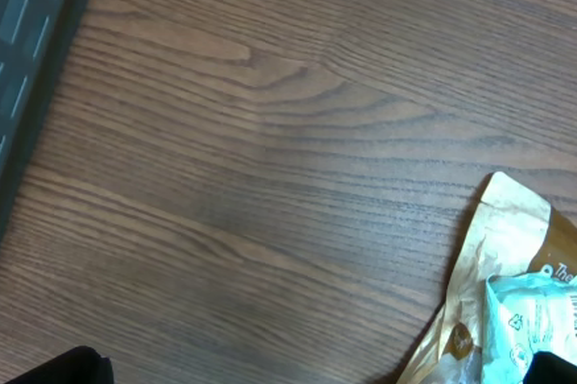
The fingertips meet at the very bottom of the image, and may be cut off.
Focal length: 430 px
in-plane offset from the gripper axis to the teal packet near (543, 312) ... right 0.131 m; down 0.077 m
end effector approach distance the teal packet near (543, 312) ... 0.121 m
